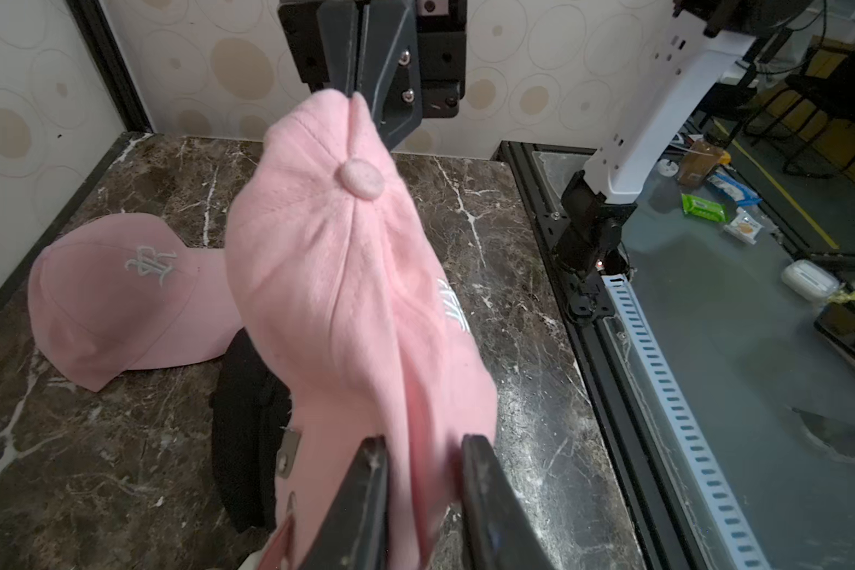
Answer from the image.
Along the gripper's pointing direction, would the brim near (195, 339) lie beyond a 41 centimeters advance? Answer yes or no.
No
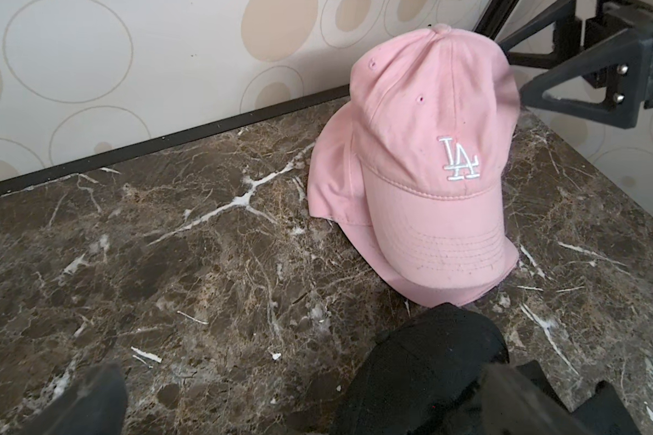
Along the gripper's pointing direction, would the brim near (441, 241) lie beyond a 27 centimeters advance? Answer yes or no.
No
